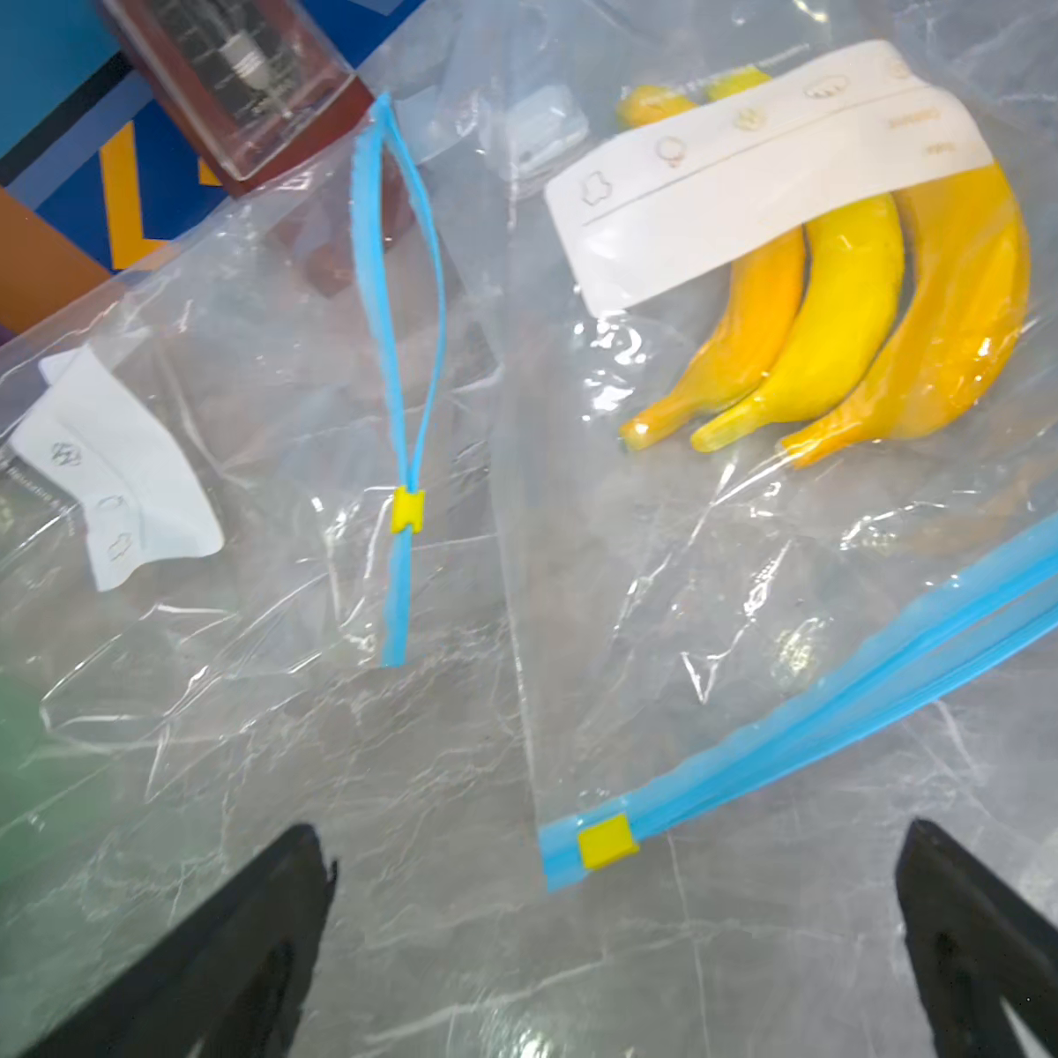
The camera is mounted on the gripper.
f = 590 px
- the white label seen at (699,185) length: 14 cm.
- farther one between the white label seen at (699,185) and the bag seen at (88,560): The bag.
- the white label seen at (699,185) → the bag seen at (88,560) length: 29 cm.
